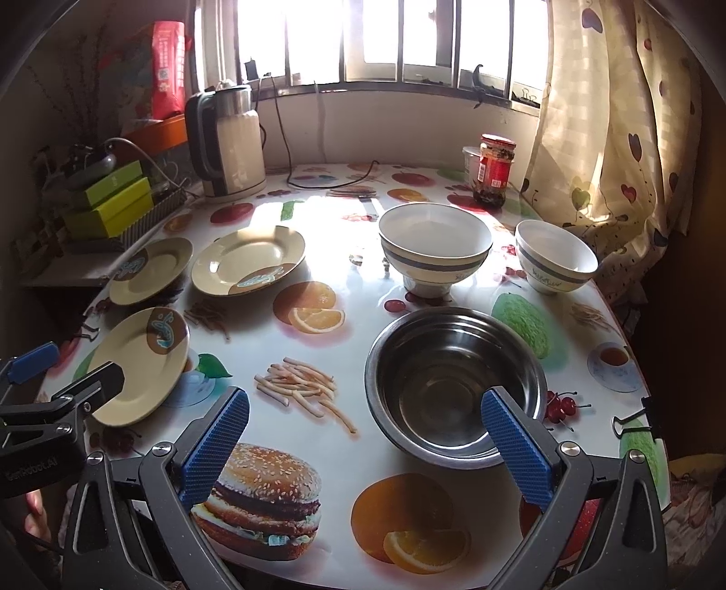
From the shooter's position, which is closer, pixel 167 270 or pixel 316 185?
pixel 167 270

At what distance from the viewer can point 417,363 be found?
0.689 feet

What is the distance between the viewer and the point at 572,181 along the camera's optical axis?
0.436m

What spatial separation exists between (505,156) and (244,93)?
1.658 feet

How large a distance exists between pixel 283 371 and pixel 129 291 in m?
0.274

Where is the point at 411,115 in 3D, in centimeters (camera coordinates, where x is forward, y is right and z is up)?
(56.1, 12.0, 47.5)

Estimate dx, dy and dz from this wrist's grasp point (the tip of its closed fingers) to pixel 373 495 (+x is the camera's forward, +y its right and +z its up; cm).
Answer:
(2.1, 0.6, -8.4)

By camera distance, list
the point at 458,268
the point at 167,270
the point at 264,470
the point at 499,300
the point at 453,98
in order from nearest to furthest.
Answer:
the point at 264,470
the point at 458,268
the point at 499,300
the point at 167,270
the point at 453,98

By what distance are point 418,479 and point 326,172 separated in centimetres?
62.7

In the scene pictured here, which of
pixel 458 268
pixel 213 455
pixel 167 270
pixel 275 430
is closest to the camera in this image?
pixel 213 455

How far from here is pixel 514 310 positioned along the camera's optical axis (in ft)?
0.879

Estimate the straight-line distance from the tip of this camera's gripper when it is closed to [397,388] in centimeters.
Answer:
7.6

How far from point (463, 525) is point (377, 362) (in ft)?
0.421

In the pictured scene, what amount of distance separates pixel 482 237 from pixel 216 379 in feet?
0.917

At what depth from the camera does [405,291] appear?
0.291 meters

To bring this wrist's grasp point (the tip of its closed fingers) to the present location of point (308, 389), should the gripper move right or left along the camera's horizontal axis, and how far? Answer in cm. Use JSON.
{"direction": "left", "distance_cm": 4.3}

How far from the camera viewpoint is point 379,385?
0.174 m

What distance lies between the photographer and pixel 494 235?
0.385 m

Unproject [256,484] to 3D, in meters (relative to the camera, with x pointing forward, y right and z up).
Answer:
(0.152, -0.072, -0.120)

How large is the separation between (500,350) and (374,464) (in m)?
0.127

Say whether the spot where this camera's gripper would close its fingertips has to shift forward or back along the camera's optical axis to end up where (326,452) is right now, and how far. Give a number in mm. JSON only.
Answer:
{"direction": "forward", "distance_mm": 44}

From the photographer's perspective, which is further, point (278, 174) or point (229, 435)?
point (278, 174)

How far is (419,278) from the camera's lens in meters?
0.239

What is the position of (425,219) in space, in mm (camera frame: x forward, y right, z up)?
(284, 67, 95)

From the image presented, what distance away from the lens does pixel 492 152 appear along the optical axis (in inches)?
15.56

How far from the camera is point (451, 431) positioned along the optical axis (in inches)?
7.09

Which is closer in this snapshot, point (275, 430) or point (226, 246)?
point (275, 430)
